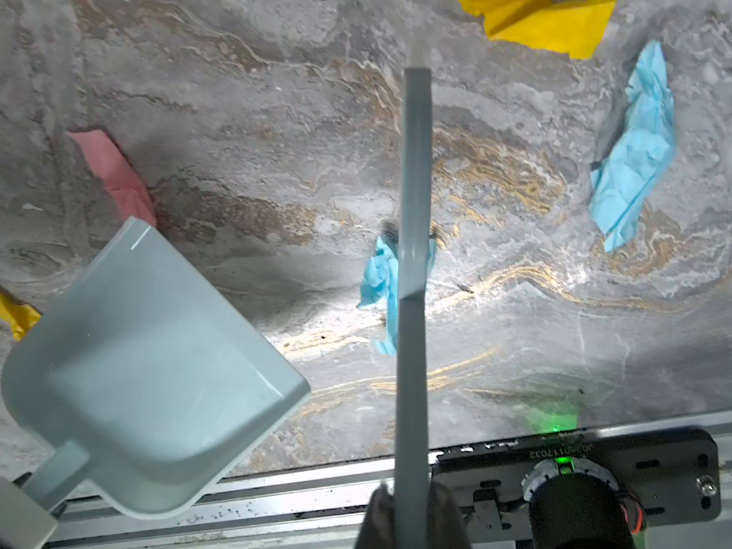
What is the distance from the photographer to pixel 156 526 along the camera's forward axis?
16.88 inches

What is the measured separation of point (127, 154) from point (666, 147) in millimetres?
330

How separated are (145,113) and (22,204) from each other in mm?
125

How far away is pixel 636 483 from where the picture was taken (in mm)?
303

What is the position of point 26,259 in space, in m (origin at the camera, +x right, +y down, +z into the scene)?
(-0.253, -0.011, 0.354)

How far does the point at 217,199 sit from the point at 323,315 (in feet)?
0.334

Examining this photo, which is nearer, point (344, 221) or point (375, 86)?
point (375, 86)

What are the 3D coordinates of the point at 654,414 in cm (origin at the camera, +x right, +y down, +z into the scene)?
(20.0, 9.0, 28.1)

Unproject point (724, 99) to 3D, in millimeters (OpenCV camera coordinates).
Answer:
(193, -88, 212)

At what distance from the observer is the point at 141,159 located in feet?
0.996

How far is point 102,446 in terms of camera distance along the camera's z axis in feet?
0.877

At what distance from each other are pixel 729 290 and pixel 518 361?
135 mm

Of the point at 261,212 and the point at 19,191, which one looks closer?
the point at 261,212

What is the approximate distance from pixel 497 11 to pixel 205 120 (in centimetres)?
18.6

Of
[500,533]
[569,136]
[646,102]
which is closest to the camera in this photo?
[646,102]

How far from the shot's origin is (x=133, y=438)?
0.900 ft

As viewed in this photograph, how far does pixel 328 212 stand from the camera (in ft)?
0.938

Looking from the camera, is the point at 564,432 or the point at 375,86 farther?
the point at 564,432

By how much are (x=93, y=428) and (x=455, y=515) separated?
25.8 cm

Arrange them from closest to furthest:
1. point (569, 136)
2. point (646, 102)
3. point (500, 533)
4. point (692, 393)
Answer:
point (646, 102)
point (569, 136)
point (692, 393)
point (500, 533)

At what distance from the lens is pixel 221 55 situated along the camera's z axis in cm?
26.7

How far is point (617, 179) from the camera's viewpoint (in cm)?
22.2

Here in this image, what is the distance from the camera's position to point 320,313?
1.027 feet
